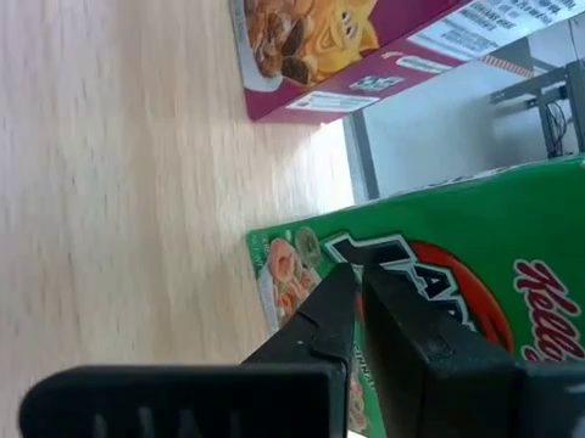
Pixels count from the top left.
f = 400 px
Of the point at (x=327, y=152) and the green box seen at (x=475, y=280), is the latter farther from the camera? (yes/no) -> no
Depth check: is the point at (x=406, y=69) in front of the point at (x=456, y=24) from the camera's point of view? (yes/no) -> no
